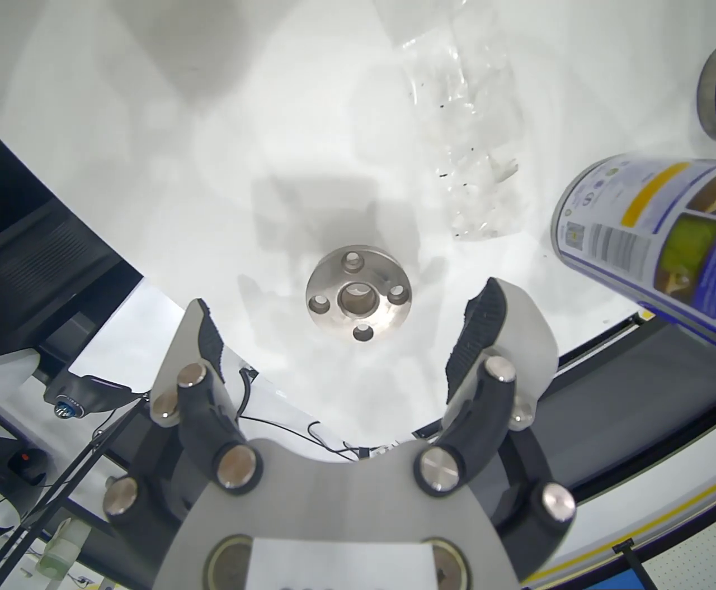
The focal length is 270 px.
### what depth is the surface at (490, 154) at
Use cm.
12.7cm.

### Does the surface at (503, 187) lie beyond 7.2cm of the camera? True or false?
True.

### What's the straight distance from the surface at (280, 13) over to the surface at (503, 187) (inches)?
5.2in.

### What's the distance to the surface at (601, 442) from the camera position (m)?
0.495m.

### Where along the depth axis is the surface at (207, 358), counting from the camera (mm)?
91mm.

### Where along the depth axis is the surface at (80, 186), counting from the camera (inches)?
5.8in.

